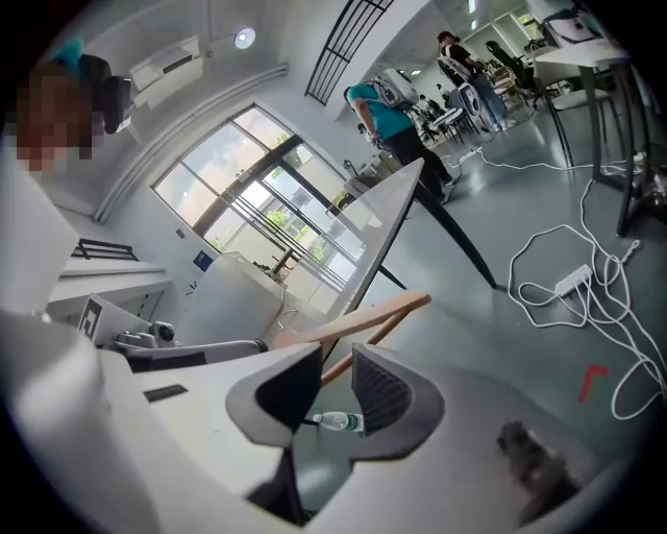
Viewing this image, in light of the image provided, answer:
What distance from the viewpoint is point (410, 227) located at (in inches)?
64.78

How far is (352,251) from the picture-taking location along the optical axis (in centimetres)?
31.1

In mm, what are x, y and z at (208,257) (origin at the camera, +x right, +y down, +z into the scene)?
(-2498, -191, 2560)

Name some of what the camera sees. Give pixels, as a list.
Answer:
- water bottle (339, 420)

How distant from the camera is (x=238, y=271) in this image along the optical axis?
0.401 meters

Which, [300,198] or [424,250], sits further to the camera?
[300,198]

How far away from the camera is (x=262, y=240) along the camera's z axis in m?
3.261

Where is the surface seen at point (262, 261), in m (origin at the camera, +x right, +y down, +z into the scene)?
(-1.654, -0.124, 3.260)

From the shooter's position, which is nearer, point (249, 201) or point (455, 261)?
point (455, 261)

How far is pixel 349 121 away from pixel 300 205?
3144mm

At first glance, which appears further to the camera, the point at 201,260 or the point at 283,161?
the point at 283,161

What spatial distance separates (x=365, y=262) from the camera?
236mm

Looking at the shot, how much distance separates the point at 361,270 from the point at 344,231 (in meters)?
0.293

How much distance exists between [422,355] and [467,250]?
0.573 m

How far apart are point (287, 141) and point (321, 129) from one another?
976mm

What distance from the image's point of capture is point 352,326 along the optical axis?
147mm

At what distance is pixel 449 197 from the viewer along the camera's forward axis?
1.394 metres

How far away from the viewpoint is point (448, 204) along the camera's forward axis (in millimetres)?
1345
